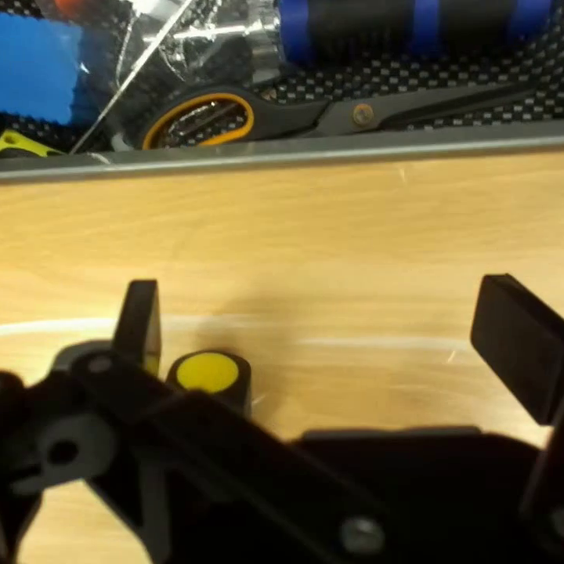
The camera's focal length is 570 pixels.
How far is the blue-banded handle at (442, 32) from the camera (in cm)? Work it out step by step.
Real size ≈ 10.4 cm
Endpoints: (280, 32), (537, 32)
Apparent size = 537 − 280 = 257 px
Distance = focal length × real size ÷ apparent size = 570 × 10.4 ÷ 257 = 23.1 cm
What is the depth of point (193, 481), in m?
0.084
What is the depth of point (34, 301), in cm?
22.5
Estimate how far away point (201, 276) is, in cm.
21.1
